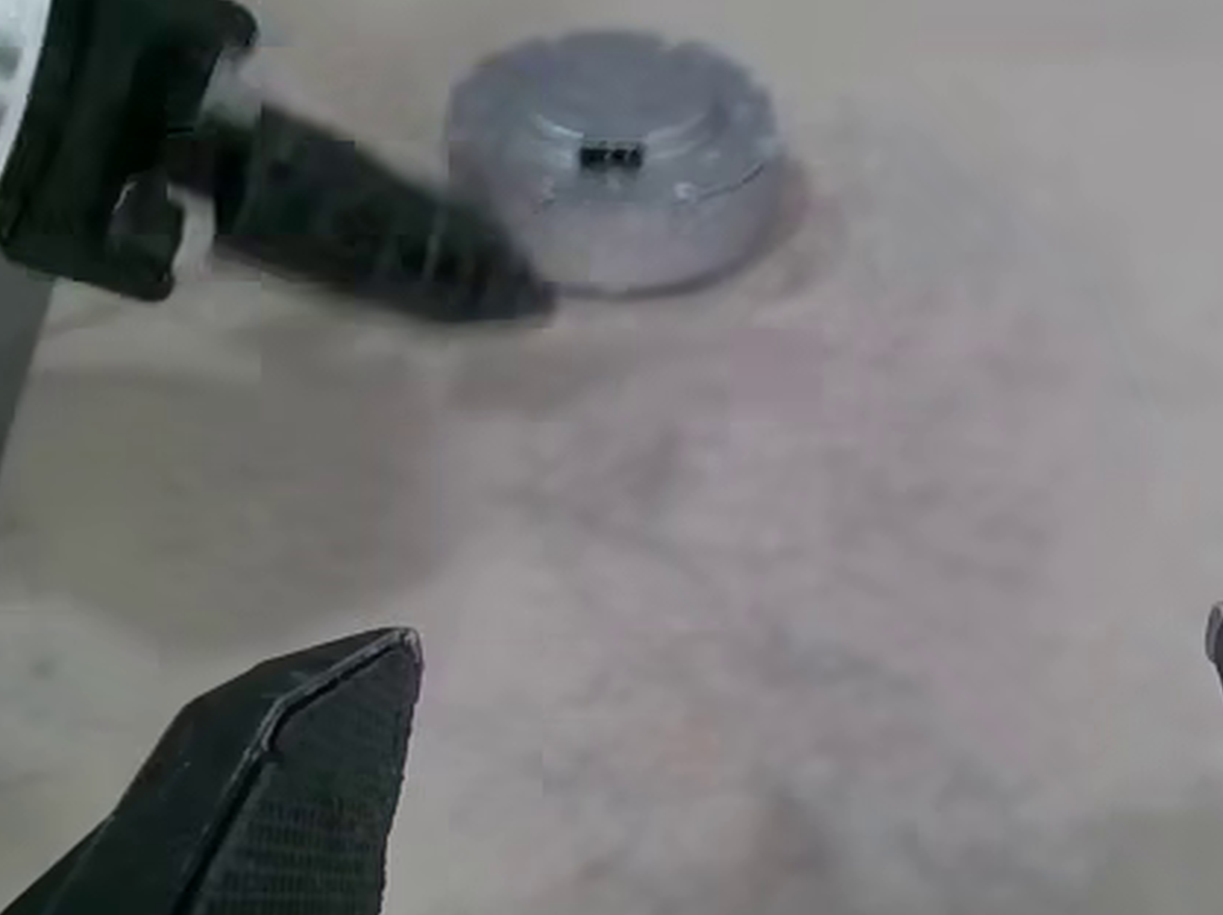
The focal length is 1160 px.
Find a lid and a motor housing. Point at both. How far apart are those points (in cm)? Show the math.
Lid: pixel (608, 107), depth ≈ 31.3 cm
Motor housing: pixel (620, 224), depth ≈ 30.2 cm
Difference in the image plane ≈ 3.6 cm
Depth difference = 31.3 - 30.2 = 1.1 cm
Distance = sqrt(difference in the image plane^2 + depth difference^2) = sqrt(3.6^2 + 1.1^2) = 3.8 cm
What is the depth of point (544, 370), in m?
0.290
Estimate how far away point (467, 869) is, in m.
0.198
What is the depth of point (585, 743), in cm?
21.8
